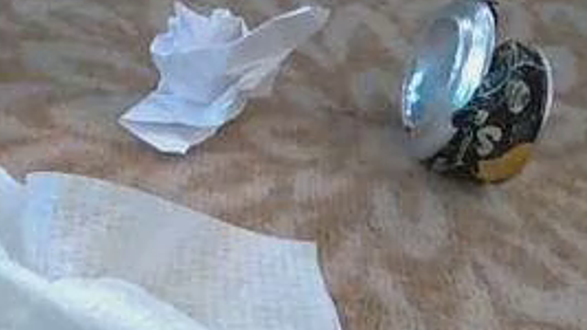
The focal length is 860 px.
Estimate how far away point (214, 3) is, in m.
0.448
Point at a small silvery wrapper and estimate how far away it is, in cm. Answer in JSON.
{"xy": [478, 91], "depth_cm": 31.1}
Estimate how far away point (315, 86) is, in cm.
39.4
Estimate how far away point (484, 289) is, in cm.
29.9
